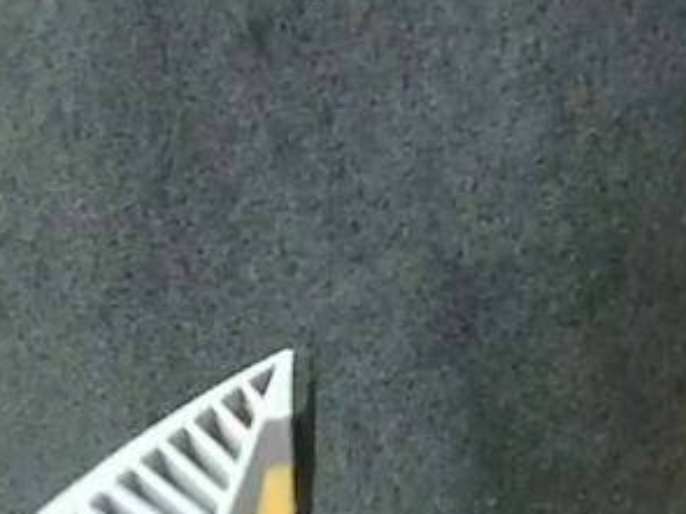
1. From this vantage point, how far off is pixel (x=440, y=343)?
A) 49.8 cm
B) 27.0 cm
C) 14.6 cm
C
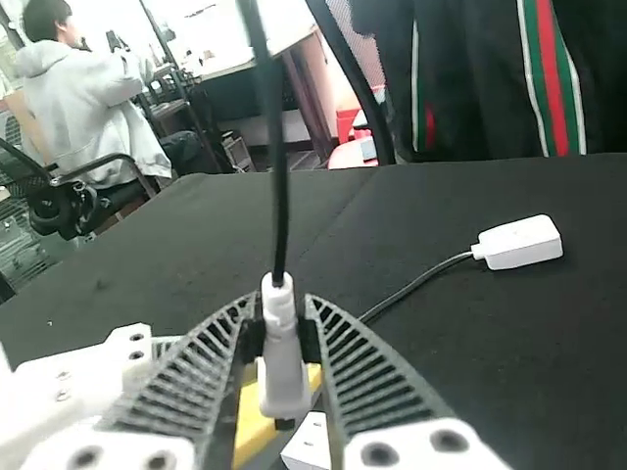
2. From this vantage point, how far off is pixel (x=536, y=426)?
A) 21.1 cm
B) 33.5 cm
A
